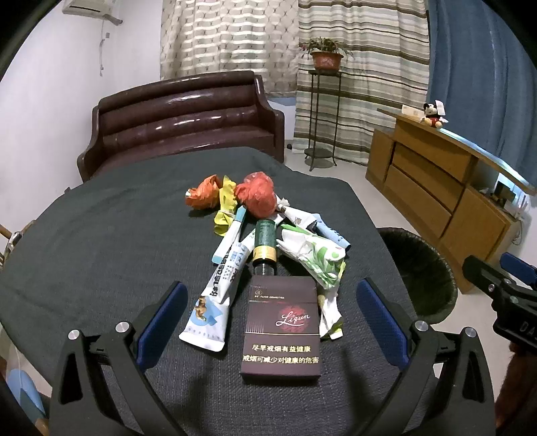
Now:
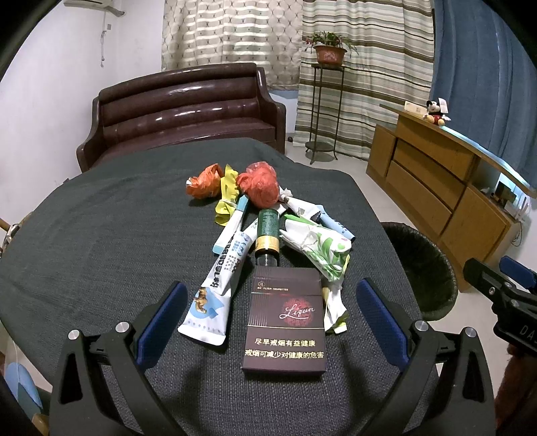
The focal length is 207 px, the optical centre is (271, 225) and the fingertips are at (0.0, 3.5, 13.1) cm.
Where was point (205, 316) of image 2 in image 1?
[205, 323]
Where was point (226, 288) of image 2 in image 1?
[224, 297]
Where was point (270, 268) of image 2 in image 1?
[267, 277]
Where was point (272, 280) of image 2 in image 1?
[269, 288]
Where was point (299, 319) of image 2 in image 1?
[295, 325]
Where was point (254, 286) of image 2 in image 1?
[251, 295]
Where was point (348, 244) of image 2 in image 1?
[342, 253]
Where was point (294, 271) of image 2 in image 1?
[290, 280]
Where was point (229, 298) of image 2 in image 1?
[228, 306]
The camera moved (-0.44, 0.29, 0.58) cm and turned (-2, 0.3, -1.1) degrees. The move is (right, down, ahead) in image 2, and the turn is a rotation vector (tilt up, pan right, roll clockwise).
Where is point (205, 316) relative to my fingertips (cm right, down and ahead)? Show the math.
Same point in image 1: (205, 323)
Lens distortion: too large to triangulate
Depth ≈ 12.8 cm
Right of the camera ≈ -4.6 cm
Down from the camera ≈ 6.3 cm
Offset = (right, down, depth) - fingertips = (-4.6, 6.3, 12.8) - (0.0, 3.5, 13.1) = (-4.6, 2.8, -0.3) cm
Would closing now pinch that exact spot? no
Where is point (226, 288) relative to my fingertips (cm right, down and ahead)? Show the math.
Same point in image 1: (224, 297)
Lens distortion: small
Corrected for the turn = (224, 297) rotated by (2, -0.3, 1.1) degrees = (222, 288)
Shift in x = 222 - 226 = -4 px, too small to triangulate
Depth ≈ 14.0 cm
Right of the camera ≈ -3.2 cm
Down from the camera ≈ 4.5 cm
Offset = (right, down, depth) - fingertips = (-3.2, 4.5, 14.0) - (0.0, 3.5, 13.1) = (-3.2, 1.0, 0.9) cm
Would closing now pinch that exact spot? maybe
